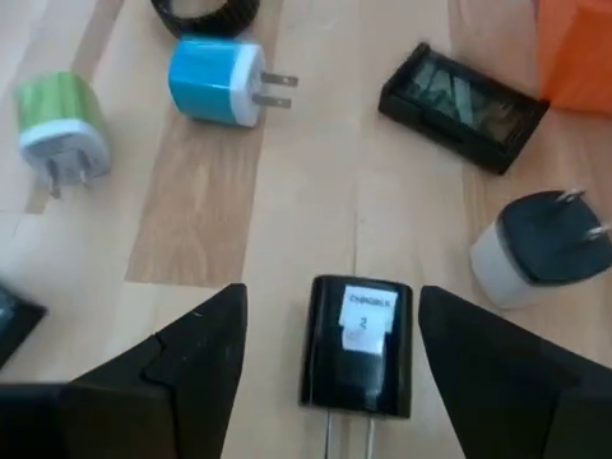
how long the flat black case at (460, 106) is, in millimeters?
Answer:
61 mm
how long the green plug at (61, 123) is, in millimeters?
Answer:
44 mm
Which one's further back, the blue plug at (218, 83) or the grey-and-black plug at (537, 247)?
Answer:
the blue plug
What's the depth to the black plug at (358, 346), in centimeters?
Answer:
12.0 cm
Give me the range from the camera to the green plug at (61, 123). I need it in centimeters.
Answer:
15.8 cm
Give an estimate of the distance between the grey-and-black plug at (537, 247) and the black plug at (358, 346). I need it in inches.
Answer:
2.4 in
